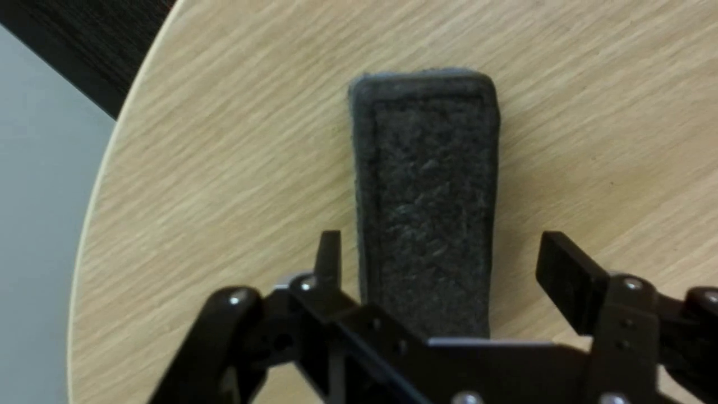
Input: What is the distance between the camera and the table located at 224,169?
A. 84mm
B. 159mm
Output: B. 159mm
Input: which one closer to camera, the spot at 27,61 or the duster located at 429,196?
A. the spot at 27,61
B. the duster located at 429,196
Output: B. the duster located at 429,196
Input: How far is the table located at 224,169 located from the spot at 415,312?
A. 188mm
B. 92mm
C. 382mm
D. 45mm
Output: B. 92mm
Input: Which lies at a shorter distance from the camera: the spot at 272,177 or the spot at 536,366?
A. the spot at 272,177
B. the spot at 536,366
Output: B. the spot at 536,366
Input: The spot at 272,177 is how far from the duster located at 429,196?
A. 342mm
B. 109mm
C. 193mm
D. 62mm
Output: D. 62mm
Input: Estimate the camera's range to the spot at 414,194.
A. 144mm
B. 205mm
Output: A. 144mm
Input: Please tell me the depth of the spot at 555,168 as seen from the camera.
A. 102mm
B. 166mm
Output: B. 166mm
Input: Find the depth of the spot at 415,312.
A. 158mm
B. 16mm
C. 73mm
D. 34mm
Output: A. 158mm
